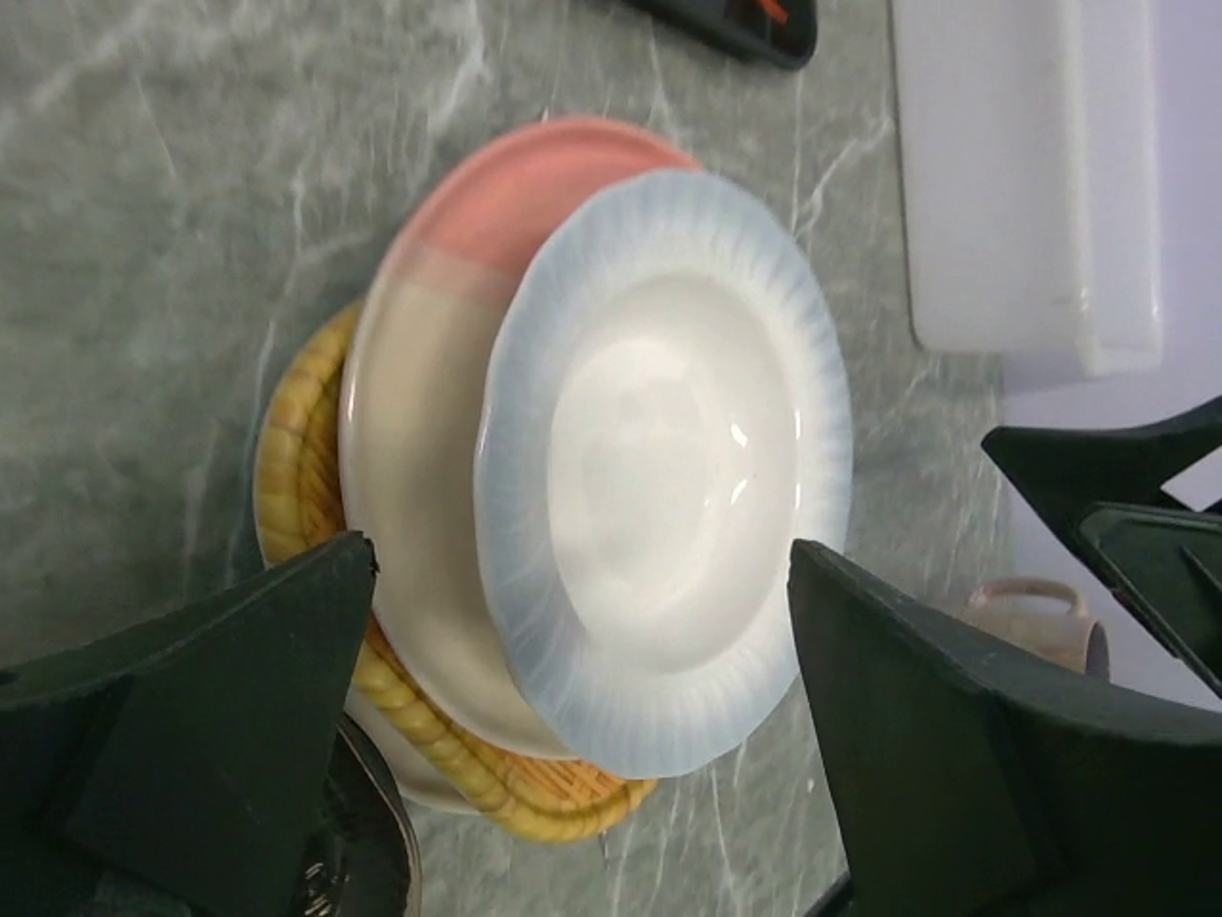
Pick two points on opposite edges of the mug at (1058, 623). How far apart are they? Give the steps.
Actual size ~ 10.3 cm
Edge pixels: (979, 587), (1104, 644)
Size in pixels = sqrt((1104 - 979)**2 + (644 - 587)**2) = 137 px
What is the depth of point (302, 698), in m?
0.115
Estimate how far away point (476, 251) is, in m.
0.210
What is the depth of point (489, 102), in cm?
28.7
